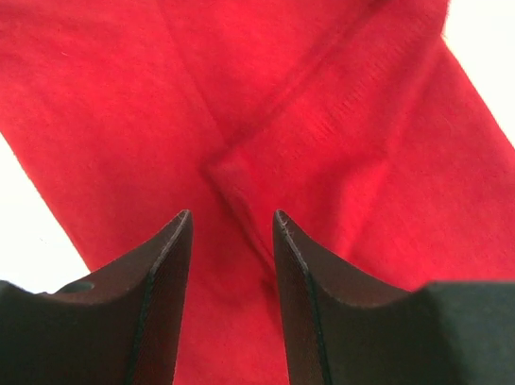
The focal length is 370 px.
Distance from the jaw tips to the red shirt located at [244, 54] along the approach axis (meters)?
The approach-axis offset between the TCP and the red shirt located at [244, 54] is 0.082 meters.

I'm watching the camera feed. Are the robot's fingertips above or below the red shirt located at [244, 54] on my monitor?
In the image, the robot's fingertips are below the red shirt located at [244, 54].

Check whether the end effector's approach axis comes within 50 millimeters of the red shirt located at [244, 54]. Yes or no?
Yes.

